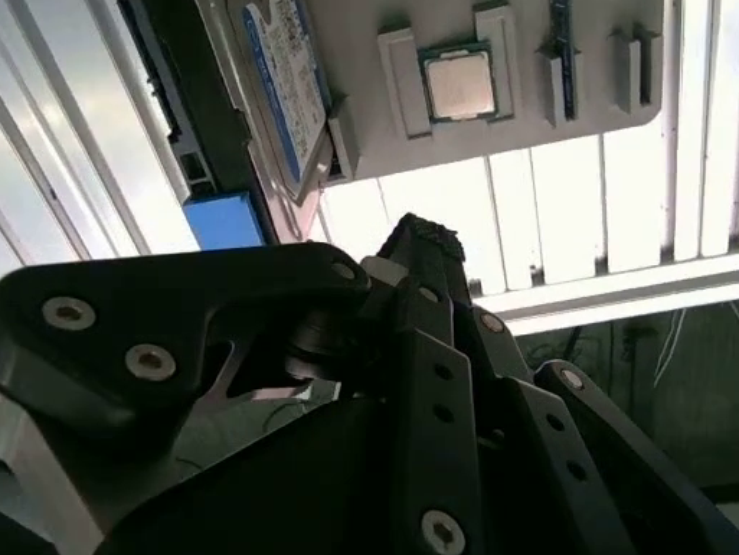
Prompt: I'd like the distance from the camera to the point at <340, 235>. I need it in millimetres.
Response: Approximately 354 mm

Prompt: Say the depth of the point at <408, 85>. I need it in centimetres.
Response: Approximately 28.8 cm

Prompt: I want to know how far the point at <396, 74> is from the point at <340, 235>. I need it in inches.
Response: Approximately 4.2 in

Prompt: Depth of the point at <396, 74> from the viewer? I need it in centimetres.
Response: Approximately 28.6 cm

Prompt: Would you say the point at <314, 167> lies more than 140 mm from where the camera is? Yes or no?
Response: Yes

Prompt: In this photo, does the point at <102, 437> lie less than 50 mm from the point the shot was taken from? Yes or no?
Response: No

